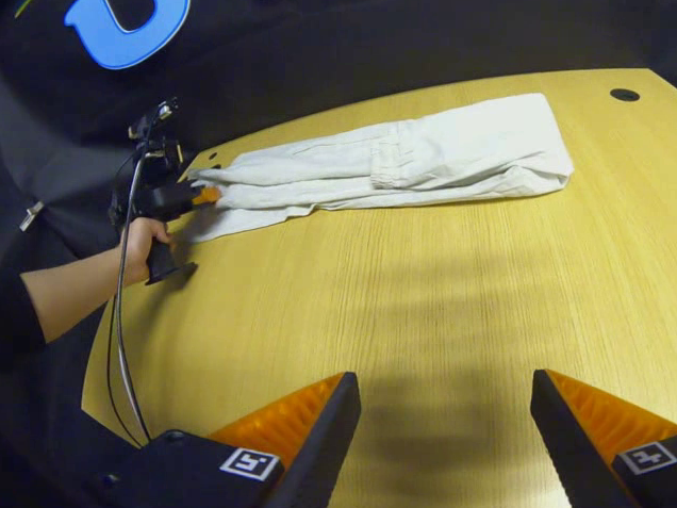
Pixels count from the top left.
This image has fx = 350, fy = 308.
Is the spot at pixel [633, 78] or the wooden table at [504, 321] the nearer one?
the wooden table at [504, 321]

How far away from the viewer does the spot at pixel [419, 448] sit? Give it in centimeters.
about 22.7 cm

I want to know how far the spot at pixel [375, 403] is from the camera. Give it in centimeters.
about 26.9 cm

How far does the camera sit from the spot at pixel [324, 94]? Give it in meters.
about 0.603 m

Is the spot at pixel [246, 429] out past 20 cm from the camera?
no

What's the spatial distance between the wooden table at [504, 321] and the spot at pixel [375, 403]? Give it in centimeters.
about 13.9 cm

